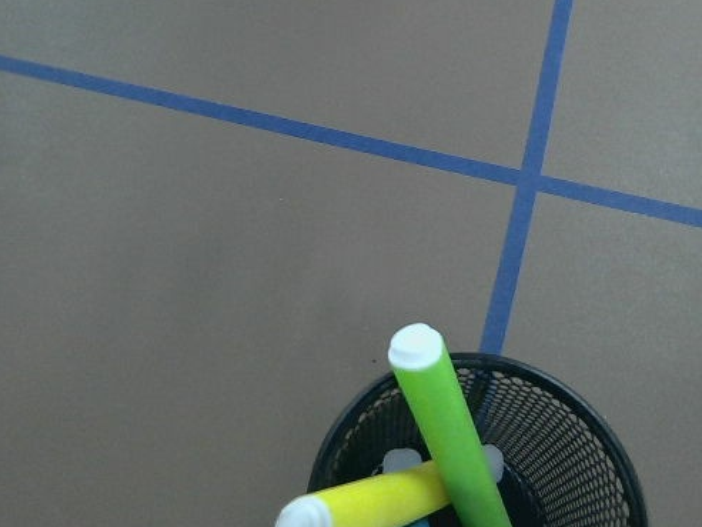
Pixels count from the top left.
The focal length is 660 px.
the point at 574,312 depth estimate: 30.1 centimetres
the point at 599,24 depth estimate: 37.7 centimetres
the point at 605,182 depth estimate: 33.1 centimetres
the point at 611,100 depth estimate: 35.3 centimetres
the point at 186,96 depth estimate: 36.8 centimetres
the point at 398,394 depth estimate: 20.3 centimetres
